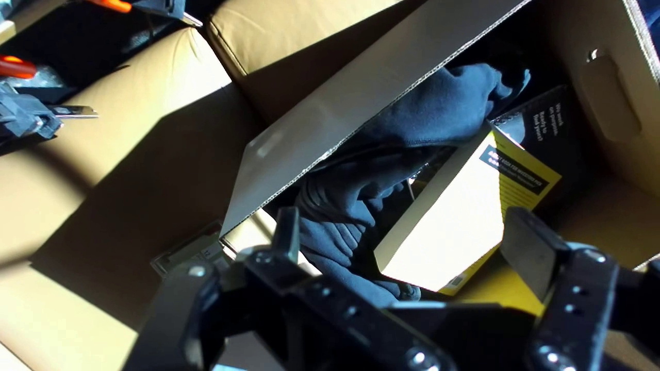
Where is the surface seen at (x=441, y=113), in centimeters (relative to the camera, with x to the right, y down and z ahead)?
(9.6, -6.5, 33.6)

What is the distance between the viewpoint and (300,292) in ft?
0.302

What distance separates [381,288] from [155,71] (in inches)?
17.95

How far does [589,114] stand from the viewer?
0.449 meters

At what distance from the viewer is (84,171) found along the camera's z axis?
22.09 inches

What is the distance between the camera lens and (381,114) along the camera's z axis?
0.340 meters

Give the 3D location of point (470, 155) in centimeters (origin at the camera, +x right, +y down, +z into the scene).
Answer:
(15.4, -3.4, 42.3)

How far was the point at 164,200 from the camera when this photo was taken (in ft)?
1.906

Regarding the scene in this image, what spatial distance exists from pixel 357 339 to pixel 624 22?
14.92 inches

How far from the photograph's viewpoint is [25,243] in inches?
22.54

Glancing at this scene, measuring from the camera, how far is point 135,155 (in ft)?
1.856

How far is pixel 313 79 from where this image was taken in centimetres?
57.6

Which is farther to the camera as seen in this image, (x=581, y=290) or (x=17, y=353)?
(x=17, y=353)

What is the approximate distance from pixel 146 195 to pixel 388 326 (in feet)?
1.901

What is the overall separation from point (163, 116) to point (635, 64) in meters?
0.569

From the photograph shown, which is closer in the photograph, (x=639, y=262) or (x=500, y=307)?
(x=500, y=307)

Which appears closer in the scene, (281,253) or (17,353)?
(281,253)

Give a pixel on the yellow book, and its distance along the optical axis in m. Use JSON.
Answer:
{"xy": [528, 177], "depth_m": 0.449}
